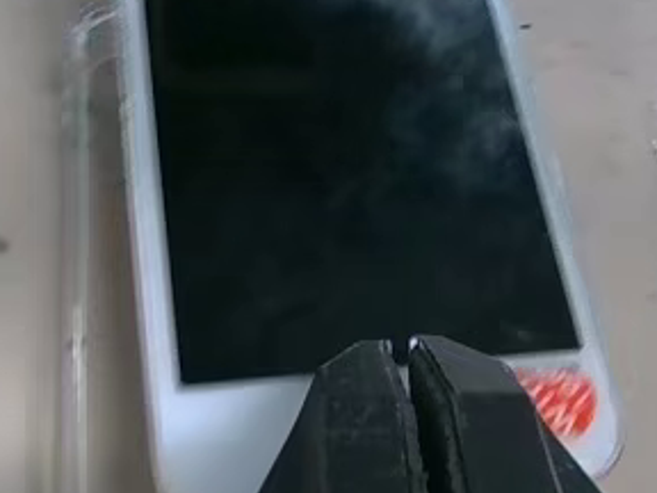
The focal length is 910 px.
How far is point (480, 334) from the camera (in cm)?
10.6
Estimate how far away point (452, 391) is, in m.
0.081
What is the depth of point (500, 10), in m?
0.126
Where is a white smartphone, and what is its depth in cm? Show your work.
Position in the image: (345, 176)
Endpoints: (126, 163), (535, 109)
Apparent size = sqrt((535 - 126)**2 + (163 - 109)**2) = 413 px
Physical size ~ 5.4 cm
Distance from the camera = focal length * physical size / apparent size = 910 * 5.4 / 413 = 11.9 cm
